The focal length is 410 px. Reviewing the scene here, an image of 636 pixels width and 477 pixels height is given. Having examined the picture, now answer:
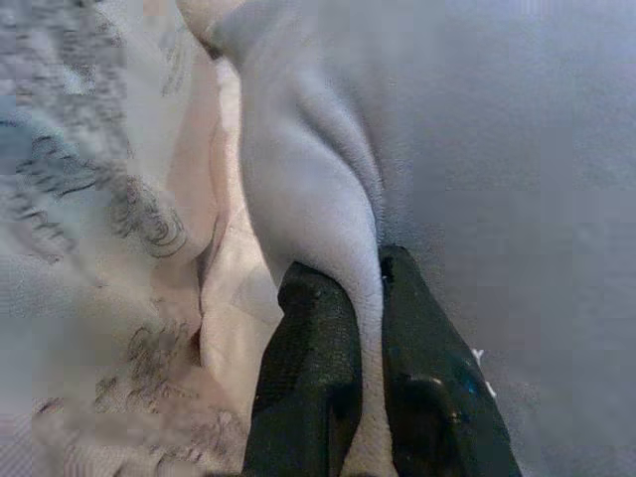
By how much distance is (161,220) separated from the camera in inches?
15.04

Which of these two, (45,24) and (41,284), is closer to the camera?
(41,284)

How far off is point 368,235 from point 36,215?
0.204 metres

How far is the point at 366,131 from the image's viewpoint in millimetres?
102

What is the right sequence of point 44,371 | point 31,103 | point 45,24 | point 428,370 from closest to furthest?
point 428,370
point 44,371
point 31,103
point 45,24

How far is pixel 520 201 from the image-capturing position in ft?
0.310

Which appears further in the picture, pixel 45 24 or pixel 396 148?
pixel 45 24

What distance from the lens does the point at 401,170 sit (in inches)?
3.94

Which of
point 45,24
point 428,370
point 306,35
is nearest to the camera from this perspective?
point 428,370

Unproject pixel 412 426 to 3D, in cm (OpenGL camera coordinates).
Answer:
(1.4, -2.8, -6.2)

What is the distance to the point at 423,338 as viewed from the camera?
2.54 inches

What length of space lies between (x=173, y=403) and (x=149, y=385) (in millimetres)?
29

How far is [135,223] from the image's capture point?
315 millimetres

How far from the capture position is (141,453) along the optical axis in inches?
8.97

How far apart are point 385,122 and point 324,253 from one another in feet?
0.140

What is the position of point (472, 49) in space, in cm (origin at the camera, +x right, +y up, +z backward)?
(3.8, 4.8, -10.1)

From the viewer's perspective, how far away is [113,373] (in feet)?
0.789

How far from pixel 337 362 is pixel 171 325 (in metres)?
0.298

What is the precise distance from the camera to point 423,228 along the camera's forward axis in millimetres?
99

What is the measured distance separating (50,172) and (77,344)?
0.335 ft

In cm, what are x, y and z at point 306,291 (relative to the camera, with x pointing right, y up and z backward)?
(-0.3, -0.9, -7.5)

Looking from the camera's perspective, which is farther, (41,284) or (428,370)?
(41,284)

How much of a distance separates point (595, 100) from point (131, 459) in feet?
0.836
